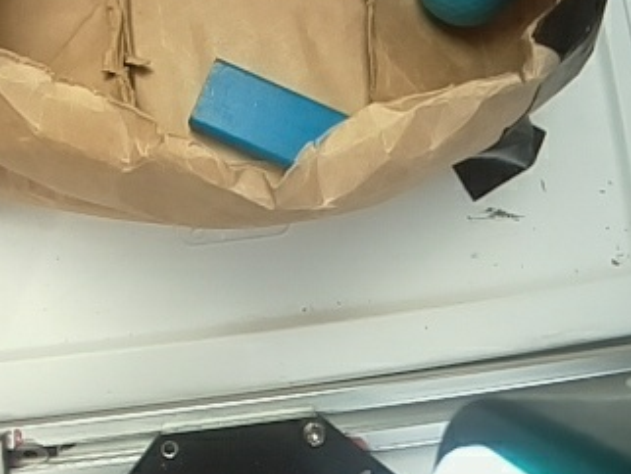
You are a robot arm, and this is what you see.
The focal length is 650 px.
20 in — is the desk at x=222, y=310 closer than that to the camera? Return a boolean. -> True
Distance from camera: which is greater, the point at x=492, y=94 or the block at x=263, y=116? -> Probably the block at x=263, y=116.
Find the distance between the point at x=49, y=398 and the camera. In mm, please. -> 263 mm from the camera.
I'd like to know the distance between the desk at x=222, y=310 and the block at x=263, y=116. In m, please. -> About 0.084 m, straight-line.
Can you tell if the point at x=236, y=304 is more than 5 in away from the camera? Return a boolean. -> True
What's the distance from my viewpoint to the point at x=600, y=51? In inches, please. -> Approximately 12.6 in.
